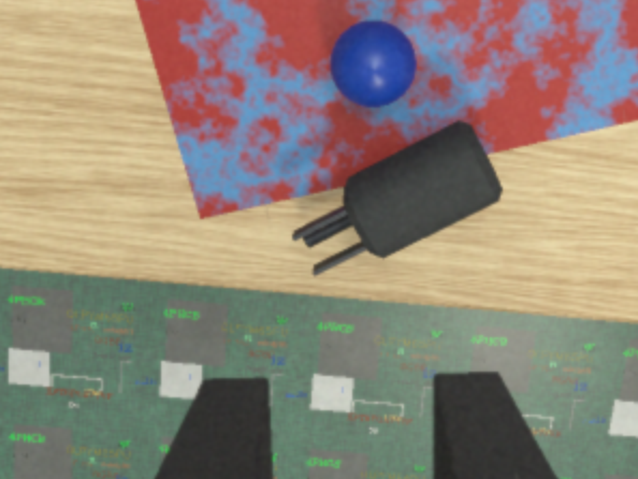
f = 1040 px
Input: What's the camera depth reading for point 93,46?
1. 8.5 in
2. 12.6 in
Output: 2
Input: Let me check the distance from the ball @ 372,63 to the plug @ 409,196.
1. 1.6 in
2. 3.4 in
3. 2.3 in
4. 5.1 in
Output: 1
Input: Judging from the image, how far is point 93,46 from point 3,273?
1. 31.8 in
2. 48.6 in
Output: 1
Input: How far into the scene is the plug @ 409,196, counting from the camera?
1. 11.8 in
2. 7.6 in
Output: 1
